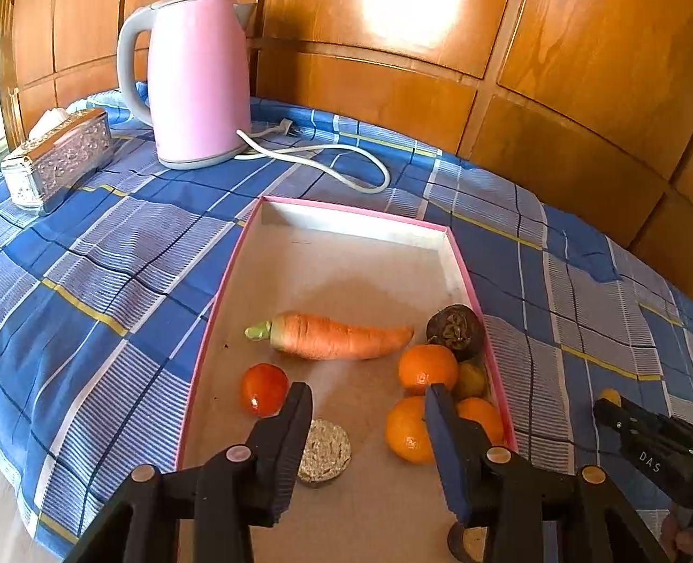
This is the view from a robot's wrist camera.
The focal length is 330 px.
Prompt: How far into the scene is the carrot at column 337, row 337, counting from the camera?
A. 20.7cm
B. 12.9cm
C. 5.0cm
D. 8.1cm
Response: A

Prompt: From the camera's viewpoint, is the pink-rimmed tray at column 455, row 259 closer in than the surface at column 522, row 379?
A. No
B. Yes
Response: A

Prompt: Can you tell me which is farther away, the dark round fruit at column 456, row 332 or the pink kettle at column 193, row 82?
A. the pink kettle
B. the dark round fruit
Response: A

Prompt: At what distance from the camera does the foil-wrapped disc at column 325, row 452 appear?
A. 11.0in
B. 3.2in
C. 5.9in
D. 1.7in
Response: C

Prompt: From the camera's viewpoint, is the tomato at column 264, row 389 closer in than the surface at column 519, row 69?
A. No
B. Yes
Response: B

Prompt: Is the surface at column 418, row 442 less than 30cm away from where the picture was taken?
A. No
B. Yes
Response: B

